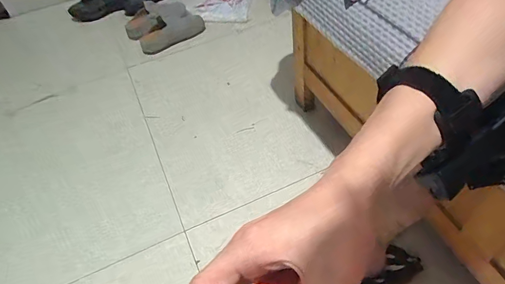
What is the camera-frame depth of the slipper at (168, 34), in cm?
148.7
